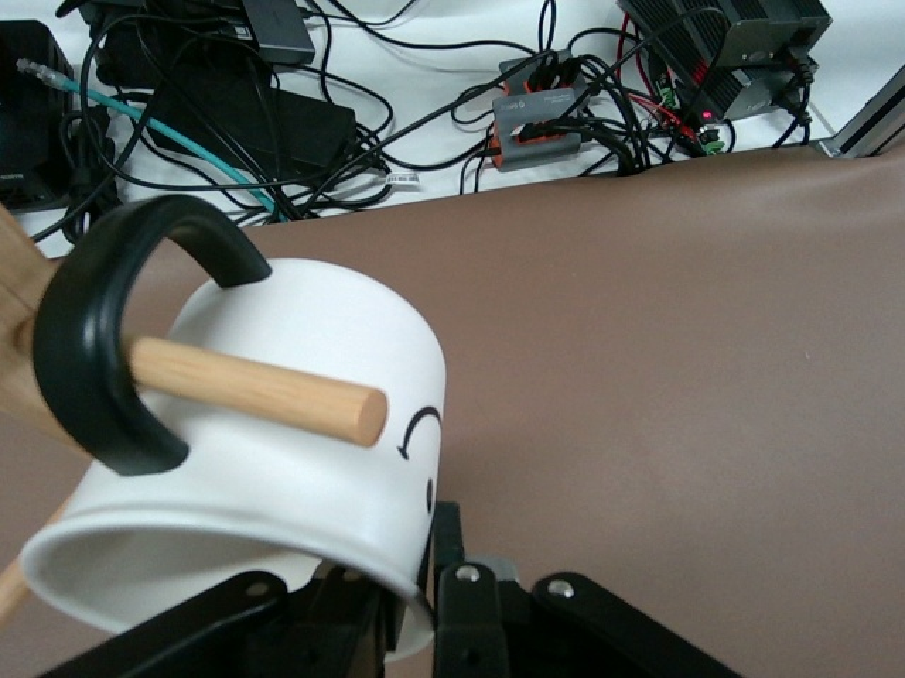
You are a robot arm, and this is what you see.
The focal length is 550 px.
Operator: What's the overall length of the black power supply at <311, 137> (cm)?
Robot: 18.0 cm
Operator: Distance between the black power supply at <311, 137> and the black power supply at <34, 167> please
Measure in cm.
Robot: 22.9 cm
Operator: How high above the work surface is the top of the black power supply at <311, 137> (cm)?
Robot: 5.2 cm
